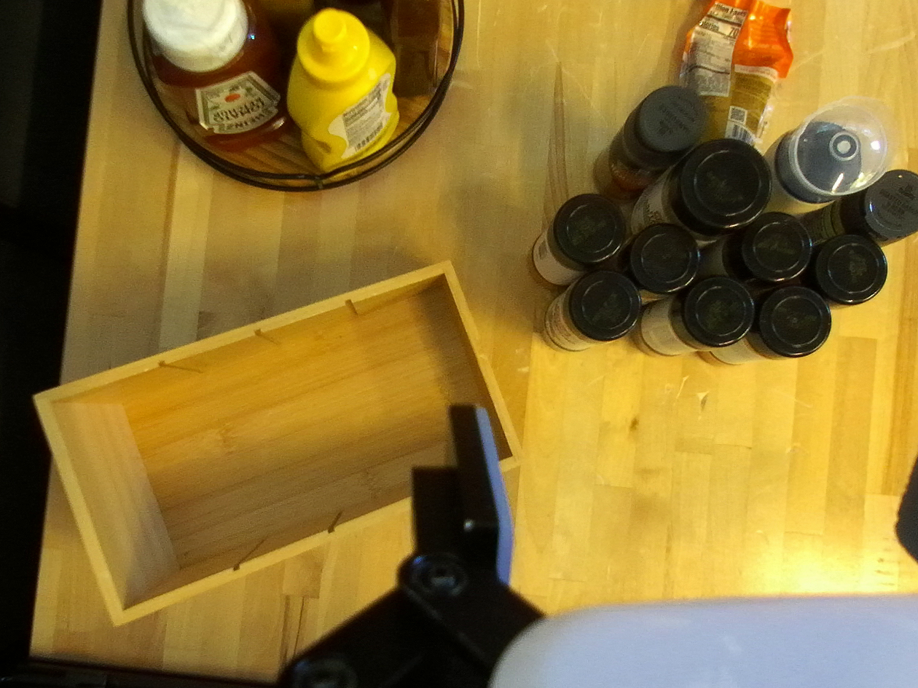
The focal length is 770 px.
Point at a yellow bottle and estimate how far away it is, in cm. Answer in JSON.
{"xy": [344, 108], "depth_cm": 45.2}
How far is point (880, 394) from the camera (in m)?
0.567
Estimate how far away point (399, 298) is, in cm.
55.0
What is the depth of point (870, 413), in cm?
56.6
